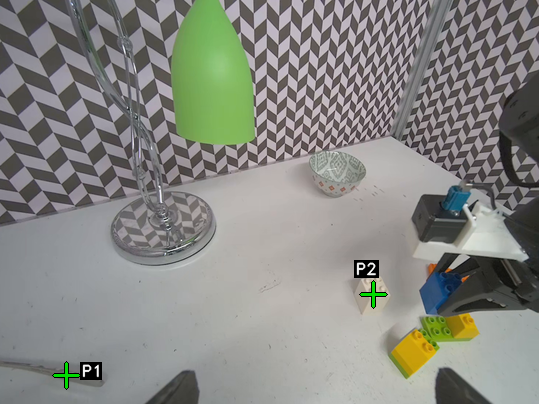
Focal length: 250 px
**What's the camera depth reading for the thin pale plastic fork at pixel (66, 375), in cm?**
24

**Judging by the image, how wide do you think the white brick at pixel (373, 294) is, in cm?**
5

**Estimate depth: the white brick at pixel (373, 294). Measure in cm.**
32

